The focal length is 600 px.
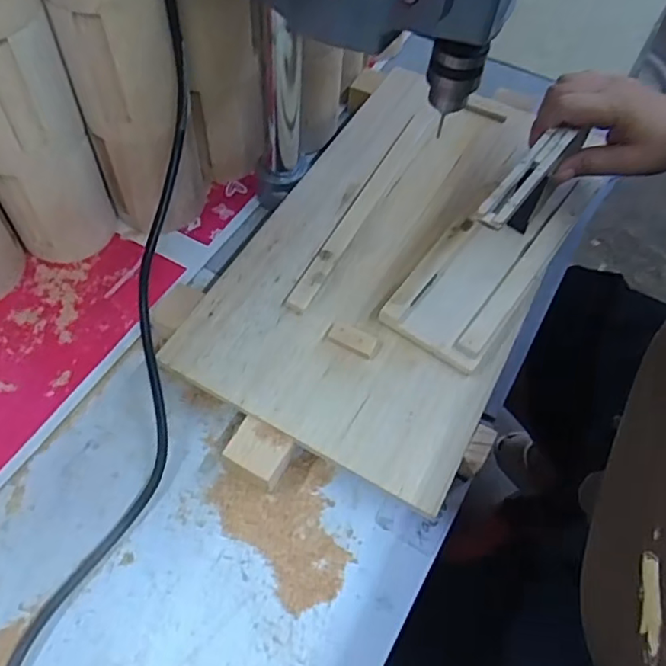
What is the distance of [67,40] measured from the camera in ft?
1.153

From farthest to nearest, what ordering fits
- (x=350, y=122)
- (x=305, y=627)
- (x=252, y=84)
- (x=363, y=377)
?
(x=350, y=122) > (x=252, y=84) > (x=363, y=377) > (x=305, y=627)

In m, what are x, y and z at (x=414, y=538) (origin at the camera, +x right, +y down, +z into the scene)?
(0.051, 0.129, 0.387)

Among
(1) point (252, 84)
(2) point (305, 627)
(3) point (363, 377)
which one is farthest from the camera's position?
(1) point (252, 84)

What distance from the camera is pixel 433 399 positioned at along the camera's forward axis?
1.338 ft

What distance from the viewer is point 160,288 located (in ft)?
1.574

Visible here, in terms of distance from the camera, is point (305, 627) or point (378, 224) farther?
point (378, 224)

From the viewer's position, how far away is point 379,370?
0.414 metres

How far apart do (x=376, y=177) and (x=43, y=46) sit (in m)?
0.273

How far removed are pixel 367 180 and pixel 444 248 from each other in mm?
99

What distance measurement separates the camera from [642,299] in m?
0.609

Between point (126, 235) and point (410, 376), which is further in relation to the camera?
point (126, 235)

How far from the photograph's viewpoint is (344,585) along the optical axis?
1.216ft

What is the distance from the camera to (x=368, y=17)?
0.319 m

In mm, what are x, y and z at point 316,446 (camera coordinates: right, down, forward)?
(-11, 72, 385)

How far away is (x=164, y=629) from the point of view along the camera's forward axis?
35.4cm

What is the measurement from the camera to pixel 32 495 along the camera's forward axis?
387 millimetres

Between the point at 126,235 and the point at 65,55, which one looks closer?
the point at 65,55

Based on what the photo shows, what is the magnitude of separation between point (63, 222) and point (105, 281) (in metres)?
0.056

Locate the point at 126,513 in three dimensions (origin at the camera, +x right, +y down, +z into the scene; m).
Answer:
(-0.133, 0.116, 0.385)

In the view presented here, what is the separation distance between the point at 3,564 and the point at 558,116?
0.469 m

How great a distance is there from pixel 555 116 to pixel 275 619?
38.0 cm

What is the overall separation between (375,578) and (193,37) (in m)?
0.385
